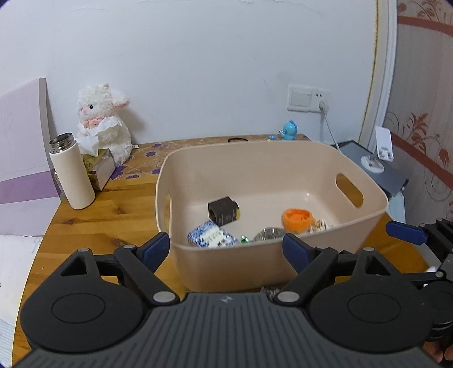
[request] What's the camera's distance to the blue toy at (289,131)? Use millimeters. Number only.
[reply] 636
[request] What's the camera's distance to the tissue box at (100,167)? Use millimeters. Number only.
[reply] 430
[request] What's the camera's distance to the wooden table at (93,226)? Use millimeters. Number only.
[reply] 343
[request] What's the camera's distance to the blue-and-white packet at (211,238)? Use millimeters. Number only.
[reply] 305
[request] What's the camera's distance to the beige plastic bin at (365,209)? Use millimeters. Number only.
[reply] 284
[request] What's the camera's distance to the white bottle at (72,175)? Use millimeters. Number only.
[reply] 337
